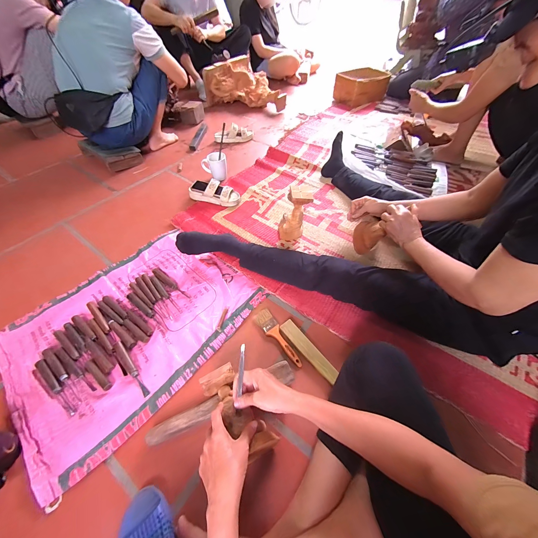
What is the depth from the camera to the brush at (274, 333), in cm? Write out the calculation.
Opposite edges: (260, 310), (299, 368)
Actual size parallel to the image plane ~ 18.8 cm
Size in the image = sqrt((299 - 260)**2 + (368 - 310)**2) = 70 px
Focal length ~ 230 px
Depth = focal length * actual size / size in the image = 230 * 18.8 / 70 = 61.8 cm
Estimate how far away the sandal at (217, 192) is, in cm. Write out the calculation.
Opposite edges: (189, 187), (240, 198)
Actual size parallel to the image plane ~ 22.3 cm
Size in the image = sqrt((240 - 189)**2 + (198 - 187)**2) = 52 px
Depth = focal length * actual size / size in the image = 230 * 22.3 / 52 = 98.6 cm
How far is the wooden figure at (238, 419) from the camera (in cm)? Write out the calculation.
Opposite edges: (213, 371), (265, 452)
Actual size parallel to the image plane ~ 19.7 cm
Size in the image = sqrt((265 - 213)**2 + (452 - 371)**2) = 96 px
Depth = focal length * actual size / size in the image = 230 * 19.7 / 96 = 47.2 cm
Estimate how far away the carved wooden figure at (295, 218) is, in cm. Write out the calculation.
Opposite edges: (303, 185), (287, 242)
Actual size parallel to the image plane ~ 20.8 cm
Size in the image = sqrt((303 - 287)**2 + (242 - 185)**2) = 59 px
Depth = focal length * actual size / size in the image = 230 * 20.8 / 59 = 81.1 cm
